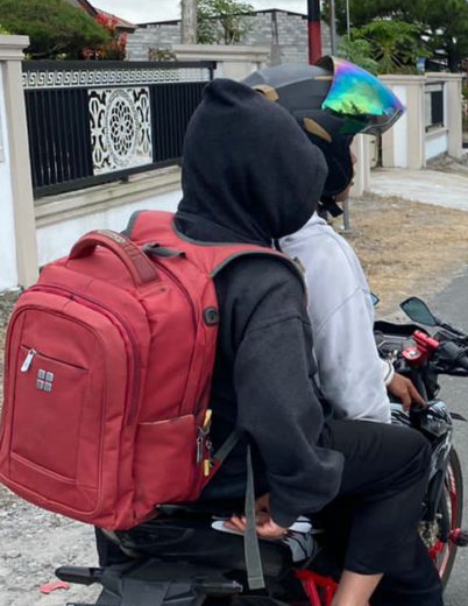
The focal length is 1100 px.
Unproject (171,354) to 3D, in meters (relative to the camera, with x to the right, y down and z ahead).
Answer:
(-0.11, 0.09, 2.03)

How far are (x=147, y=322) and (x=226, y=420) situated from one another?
0.39m

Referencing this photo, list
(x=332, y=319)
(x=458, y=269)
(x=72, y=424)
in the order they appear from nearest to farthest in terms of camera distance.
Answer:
(x=72, y=424), (x=332, y=319), (x=458, y=269)

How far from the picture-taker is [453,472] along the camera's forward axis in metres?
3.77

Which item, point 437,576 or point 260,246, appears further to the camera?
point 437,576

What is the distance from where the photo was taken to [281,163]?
7.37 ft

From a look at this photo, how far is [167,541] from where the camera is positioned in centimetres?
236

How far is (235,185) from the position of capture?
226 cm

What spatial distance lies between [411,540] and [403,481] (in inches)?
7.0

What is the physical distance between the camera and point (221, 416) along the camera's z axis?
2.30 metres

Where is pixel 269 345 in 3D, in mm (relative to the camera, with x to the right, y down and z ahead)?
(69, 82, 2124)

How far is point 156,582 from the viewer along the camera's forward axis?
231 cm

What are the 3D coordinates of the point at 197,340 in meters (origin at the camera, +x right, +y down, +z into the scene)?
(-0.07, 0.07, 2.05)

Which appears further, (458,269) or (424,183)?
(424,183)

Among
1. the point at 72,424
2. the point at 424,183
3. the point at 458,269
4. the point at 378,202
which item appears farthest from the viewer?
the point at 424,183

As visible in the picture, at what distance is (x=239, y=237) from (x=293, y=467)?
1.58ft

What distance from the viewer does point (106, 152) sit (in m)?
10.8

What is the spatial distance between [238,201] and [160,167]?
32.2ft

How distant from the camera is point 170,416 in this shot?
208 centimetres

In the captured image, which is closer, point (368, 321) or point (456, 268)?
point (368, 321)

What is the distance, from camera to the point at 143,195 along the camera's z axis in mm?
11323

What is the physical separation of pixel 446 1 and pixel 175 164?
110 feet

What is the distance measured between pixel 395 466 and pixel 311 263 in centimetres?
50
